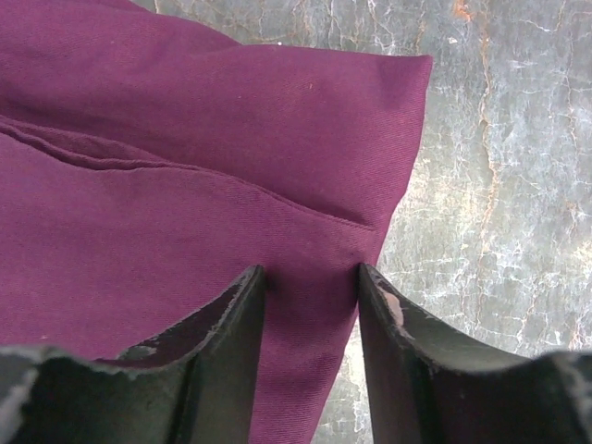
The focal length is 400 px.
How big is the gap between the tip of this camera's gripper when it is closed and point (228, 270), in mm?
33

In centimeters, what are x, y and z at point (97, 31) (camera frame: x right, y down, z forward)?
(-7.0, -6.7, 14.3)

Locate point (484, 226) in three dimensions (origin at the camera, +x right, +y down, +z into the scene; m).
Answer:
(0.116, 0.003, 0.240)

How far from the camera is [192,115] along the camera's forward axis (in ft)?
0.492

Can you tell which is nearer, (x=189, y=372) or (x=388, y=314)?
(x=189, y=372)

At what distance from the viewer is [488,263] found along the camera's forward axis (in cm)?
24.2

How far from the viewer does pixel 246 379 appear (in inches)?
4.04

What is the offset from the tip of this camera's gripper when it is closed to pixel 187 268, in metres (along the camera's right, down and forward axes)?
(-0.049, 0.000, 0.016)

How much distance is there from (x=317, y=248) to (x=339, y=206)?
0.69 inches

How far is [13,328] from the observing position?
0.566 feet

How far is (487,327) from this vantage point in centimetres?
24.5

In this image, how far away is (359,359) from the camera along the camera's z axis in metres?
0.240

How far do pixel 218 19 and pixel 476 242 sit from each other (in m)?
0.198

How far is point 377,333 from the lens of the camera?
0.097 meters

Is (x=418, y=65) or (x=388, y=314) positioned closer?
(x=388, y=314)

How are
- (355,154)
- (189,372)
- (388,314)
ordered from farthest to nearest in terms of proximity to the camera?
(355,154) > (388,314) > (189,372)

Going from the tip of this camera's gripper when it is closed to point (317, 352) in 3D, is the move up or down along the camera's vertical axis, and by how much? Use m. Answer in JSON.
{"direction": "down", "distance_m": 0.030}

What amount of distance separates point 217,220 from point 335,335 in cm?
6.2

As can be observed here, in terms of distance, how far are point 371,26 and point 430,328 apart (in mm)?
196

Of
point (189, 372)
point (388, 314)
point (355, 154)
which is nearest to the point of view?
point (189, 372)

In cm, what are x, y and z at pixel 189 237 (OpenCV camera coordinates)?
(-4.2, 0.6, 16.0)

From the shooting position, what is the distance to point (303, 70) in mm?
146

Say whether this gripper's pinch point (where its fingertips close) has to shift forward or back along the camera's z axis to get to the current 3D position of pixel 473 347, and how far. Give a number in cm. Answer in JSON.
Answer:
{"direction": "back", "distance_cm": 7.5}

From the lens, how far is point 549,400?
0.033 meters

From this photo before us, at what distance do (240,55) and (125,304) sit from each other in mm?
112

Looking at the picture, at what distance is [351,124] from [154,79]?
0.073 m
